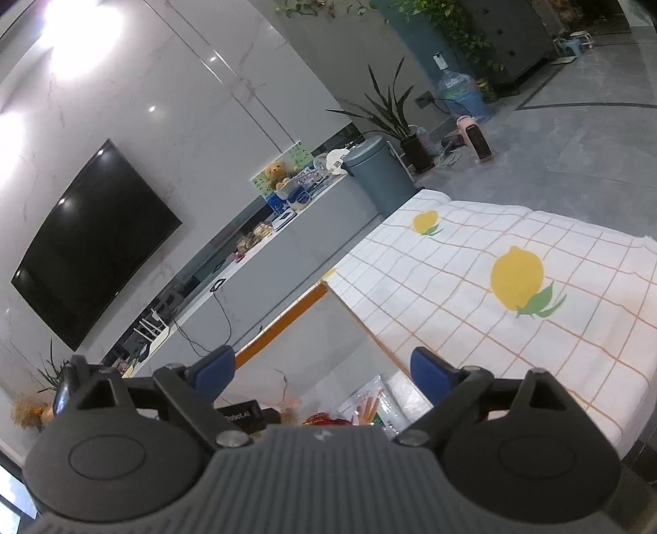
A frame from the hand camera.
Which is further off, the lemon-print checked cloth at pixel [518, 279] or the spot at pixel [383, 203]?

The spot at pixel [383, 203].

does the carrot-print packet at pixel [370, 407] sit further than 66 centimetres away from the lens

No.

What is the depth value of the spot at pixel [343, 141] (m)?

1.772 metres.

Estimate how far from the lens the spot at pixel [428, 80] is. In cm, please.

177.4 centimetres.

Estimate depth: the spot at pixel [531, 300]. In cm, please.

27.5 centimetres.

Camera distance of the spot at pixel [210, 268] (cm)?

175.8 centimetres.

